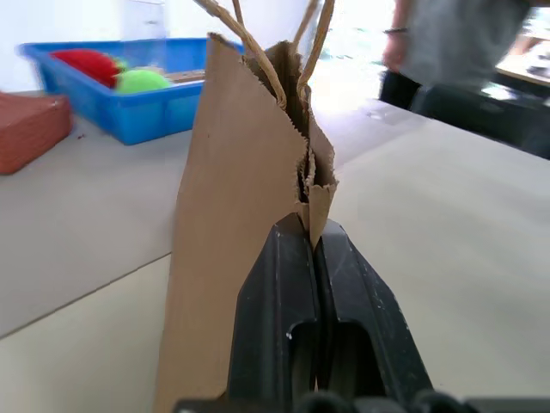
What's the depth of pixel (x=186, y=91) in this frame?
Estimated at 15.5 inches.
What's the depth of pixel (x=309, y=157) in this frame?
Estimated at 3.3 inches.
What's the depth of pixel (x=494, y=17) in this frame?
Estimated at 38.4 inches.
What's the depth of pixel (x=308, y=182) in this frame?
Estimated at 3.2 inches.
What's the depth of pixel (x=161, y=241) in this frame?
Estimated at 10.1 inches.
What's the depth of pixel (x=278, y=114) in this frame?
Estimated at 3.9 inches.
